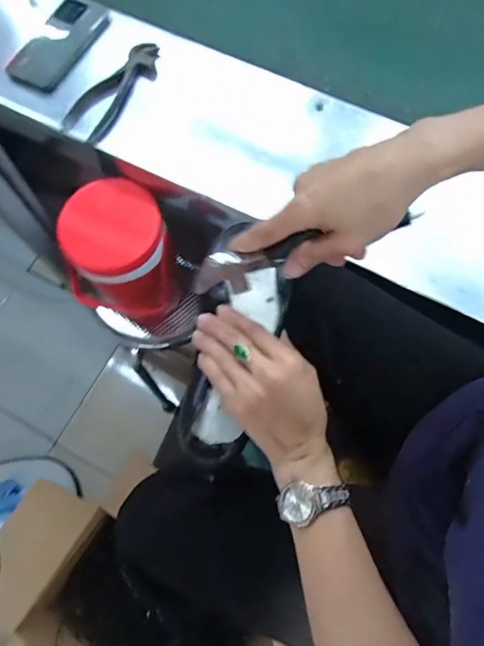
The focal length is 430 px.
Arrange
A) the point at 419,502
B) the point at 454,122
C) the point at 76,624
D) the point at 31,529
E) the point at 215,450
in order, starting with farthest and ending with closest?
the point at 76,624 > the point at 31,529 > the point at 419,502 > the point at 215,450 > the point at 454,122

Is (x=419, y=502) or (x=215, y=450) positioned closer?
(x=215, y=450)

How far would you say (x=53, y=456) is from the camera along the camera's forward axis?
1.188 m

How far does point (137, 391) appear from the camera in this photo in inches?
50.66

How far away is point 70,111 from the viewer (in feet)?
2.033

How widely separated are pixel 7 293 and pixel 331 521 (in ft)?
4.595

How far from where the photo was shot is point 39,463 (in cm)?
116.7

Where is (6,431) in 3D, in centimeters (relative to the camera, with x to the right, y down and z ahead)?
(-67.7, 31.1, 121.9)

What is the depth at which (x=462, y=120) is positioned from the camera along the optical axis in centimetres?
26.6

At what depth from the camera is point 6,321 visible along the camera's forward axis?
4.492 feet

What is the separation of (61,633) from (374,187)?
47.69 inches

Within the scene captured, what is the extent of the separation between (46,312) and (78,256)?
907 millimetres

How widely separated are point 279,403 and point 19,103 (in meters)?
0.581

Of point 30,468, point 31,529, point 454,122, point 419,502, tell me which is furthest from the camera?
point 30,468

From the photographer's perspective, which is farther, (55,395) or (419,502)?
(55,395)

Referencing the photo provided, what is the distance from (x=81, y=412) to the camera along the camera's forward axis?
4.122 feet

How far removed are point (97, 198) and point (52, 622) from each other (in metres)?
0.963

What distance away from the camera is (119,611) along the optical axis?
0.986 m

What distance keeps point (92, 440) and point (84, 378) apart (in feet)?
0.620

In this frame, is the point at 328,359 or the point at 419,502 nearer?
the point at 419,502

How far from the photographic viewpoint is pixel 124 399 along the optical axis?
4.190 feet

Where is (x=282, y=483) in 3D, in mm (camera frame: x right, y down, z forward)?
(31, 123, 327)

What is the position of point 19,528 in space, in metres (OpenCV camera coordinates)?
(-0.418, 0.387, 0.799)
